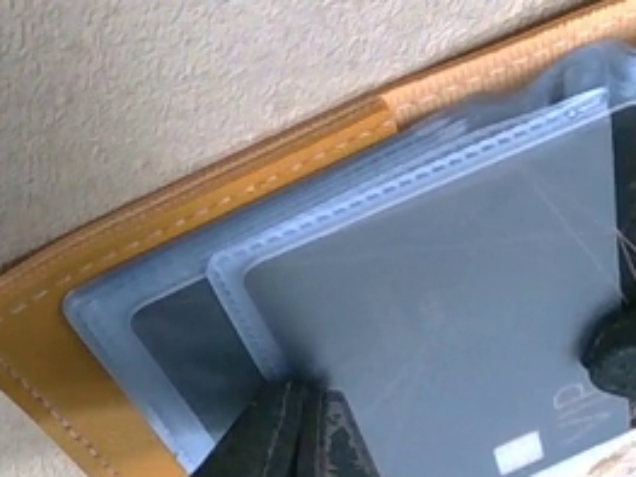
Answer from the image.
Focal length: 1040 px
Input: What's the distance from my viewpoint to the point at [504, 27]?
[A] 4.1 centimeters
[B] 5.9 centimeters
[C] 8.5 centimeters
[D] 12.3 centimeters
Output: D
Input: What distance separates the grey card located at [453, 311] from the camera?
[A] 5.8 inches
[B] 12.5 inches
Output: A
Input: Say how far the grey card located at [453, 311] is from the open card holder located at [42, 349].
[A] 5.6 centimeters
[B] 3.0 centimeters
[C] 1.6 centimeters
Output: A
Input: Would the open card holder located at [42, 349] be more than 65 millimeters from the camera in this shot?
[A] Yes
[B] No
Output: A
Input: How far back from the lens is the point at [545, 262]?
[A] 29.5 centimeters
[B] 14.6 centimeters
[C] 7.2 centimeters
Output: B
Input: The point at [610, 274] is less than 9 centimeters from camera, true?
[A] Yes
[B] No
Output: B
